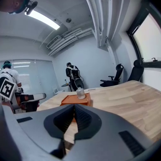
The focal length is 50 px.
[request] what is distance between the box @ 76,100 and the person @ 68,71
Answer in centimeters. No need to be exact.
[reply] Around 140 centimeters.
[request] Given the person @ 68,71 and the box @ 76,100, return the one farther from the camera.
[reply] I'd go with the person.
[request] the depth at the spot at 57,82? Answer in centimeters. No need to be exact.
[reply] 271 centimeters, roughly.
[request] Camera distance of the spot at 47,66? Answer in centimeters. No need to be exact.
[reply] Maybe 220 centimeters.
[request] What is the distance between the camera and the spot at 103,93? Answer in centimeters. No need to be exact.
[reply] I'd say 51 centimeters.
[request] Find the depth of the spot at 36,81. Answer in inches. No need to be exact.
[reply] The camera is 63 inches from the spot at 36,81.
